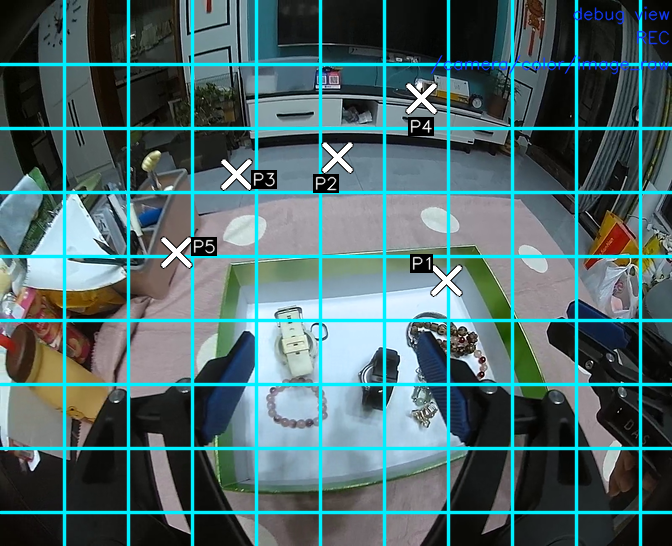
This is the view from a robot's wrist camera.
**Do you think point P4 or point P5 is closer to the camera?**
Point P5 is the nearer one.

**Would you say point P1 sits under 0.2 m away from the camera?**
no

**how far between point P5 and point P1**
Roughly 0.38 m.

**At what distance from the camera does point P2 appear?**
About 1.52 m from the camera.

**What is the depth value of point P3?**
1.36 m or so.

